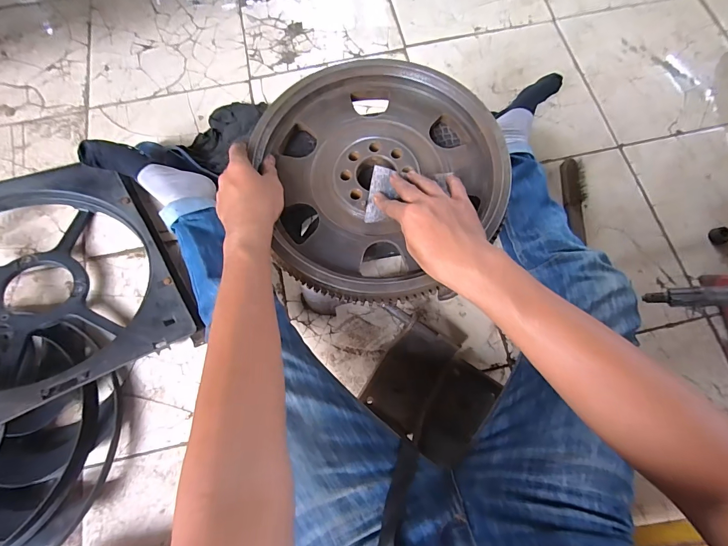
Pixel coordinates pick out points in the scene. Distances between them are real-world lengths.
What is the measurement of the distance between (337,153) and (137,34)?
0.866m

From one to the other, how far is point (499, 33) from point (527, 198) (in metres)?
0.546

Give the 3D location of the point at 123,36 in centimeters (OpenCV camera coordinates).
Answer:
(-61.9, -60.9, 93.3)

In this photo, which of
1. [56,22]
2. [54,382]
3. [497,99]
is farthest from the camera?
[56,22]

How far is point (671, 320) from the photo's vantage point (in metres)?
0.709

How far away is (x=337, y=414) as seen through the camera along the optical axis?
47.0 centimetres

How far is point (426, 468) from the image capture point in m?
0.435

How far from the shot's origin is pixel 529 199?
637 mm

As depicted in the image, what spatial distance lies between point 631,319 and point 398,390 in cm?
37.6

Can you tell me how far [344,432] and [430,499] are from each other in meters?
0.122

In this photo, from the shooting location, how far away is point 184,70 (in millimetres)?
911

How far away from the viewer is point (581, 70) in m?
0.872

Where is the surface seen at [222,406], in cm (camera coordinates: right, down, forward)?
(-9.4, 8.8, 24.0)

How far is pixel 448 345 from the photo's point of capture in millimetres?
669

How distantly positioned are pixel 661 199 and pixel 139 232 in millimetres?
1120

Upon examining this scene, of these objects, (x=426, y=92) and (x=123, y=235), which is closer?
(x=426, y=92)

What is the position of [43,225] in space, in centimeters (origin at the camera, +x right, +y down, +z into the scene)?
(-70.8, -10.5, 80.0)

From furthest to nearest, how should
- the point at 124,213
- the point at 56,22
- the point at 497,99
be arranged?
the point at 56,22, the point at 497,99, the point at 124,213

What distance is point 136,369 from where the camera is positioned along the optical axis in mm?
699

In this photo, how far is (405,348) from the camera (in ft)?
2.196

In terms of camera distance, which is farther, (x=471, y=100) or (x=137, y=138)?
(x=137, y=138)

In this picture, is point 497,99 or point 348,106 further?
point 497,99

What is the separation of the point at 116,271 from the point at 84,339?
148 mm
